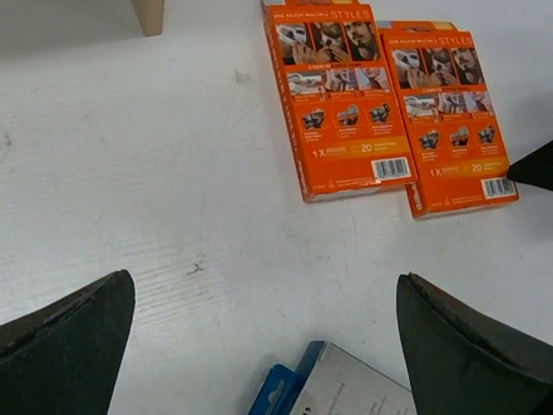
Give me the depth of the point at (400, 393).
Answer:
35.9 cm
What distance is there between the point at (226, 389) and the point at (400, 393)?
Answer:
12.9 cm
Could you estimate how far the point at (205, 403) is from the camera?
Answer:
35.5 cm
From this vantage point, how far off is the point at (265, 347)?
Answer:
37.7 cm
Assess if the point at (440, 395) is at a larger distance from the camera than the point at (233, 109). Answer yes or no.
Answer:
no
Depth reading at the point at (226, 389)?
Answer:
36.2 cm
